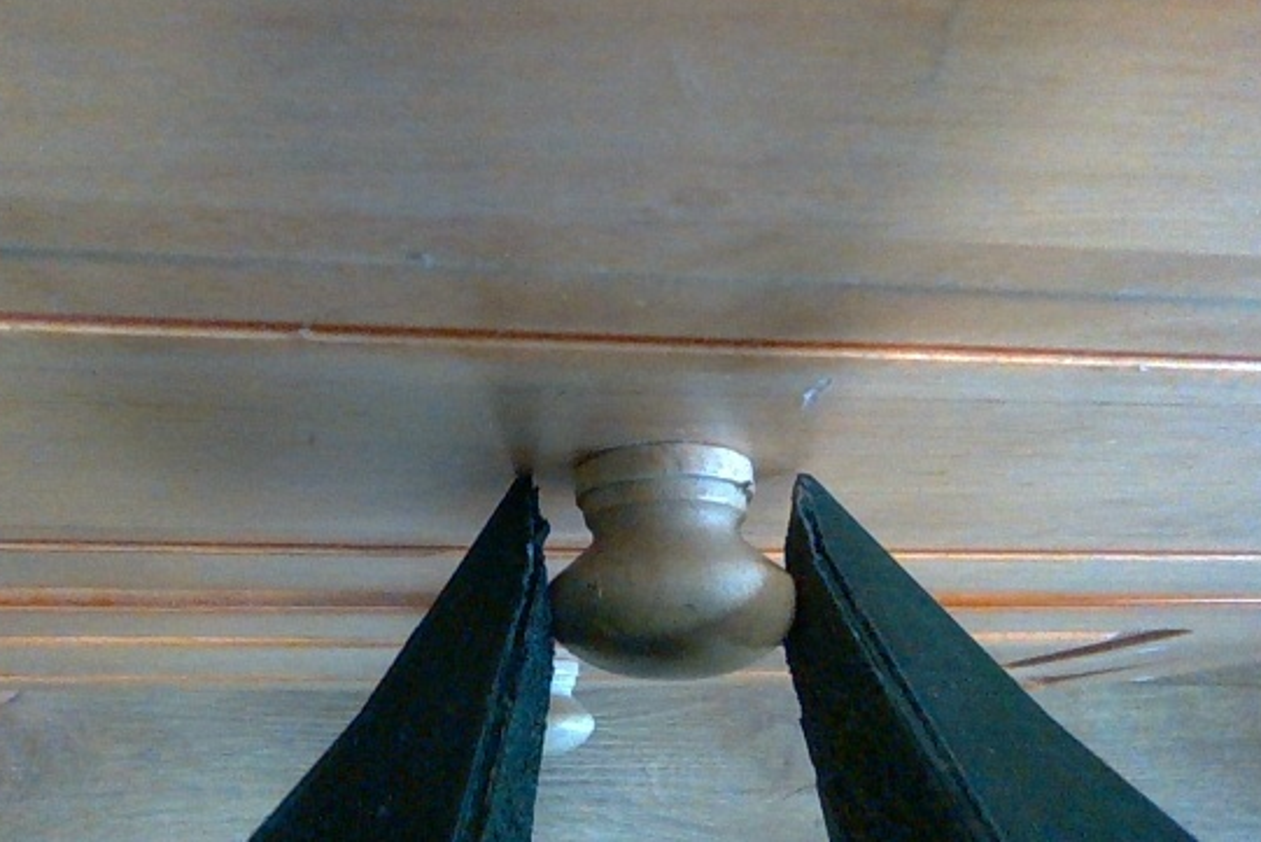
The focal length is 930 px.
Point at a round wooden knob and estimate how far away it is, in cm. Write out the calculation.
Pixel: (672, 570)
Edges: (672, 441), (672, 677)
Size in the image = 677 − 441 = 236 px
True size ≈ 2.2 cm
Distance = focal length × true size ÷ size in the image = 930 × 2.2 ÷ 236 = 8.7 cm
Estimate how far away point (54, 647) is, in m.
0.199
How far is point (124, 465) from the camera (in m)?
0.087
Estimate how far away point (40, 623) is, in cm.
16.9
